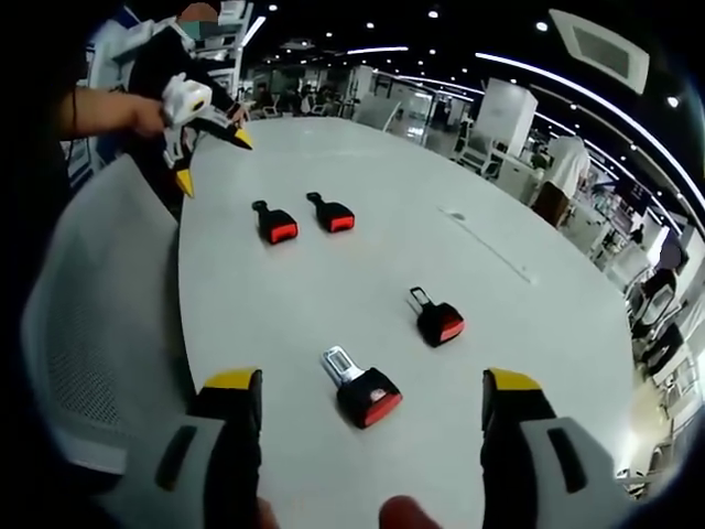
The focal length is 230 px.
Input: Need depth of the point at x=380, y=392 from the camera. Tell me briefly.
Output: Roughly 19.2 cm.
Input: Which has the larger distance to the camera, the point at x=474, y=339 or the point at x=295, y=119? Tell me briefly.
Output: The point at x=295, y=119 is further away.
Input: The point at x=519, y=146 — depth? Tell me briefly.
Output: Depth: 374.2 cm.
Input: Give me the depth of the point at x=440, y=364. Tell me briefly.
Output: Depth: 25.5 cm.
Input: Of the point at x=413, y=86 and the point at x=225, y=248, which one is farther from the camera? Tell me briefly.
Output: The point at x=413, y=86, I'd say.
